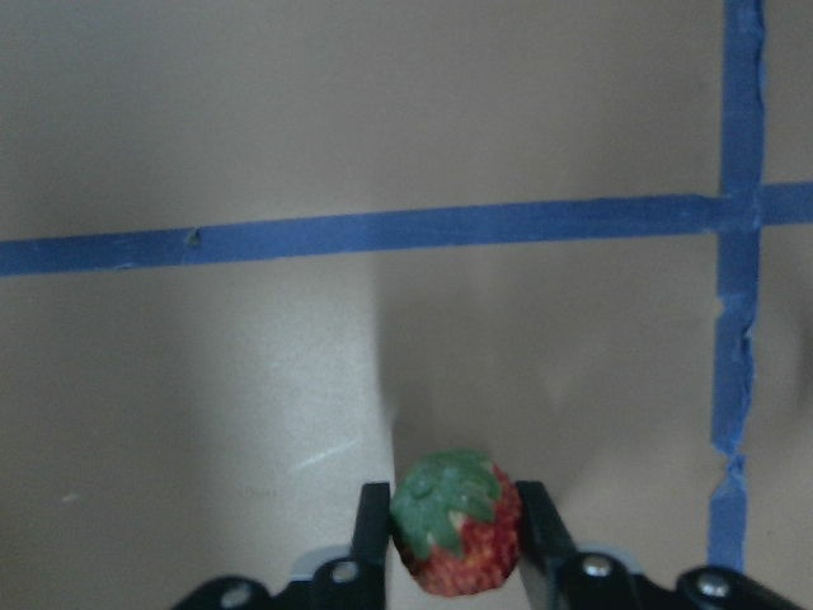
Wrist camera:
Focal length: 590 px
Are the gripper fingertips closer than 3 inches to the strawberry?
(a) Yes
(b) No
(a) Yes
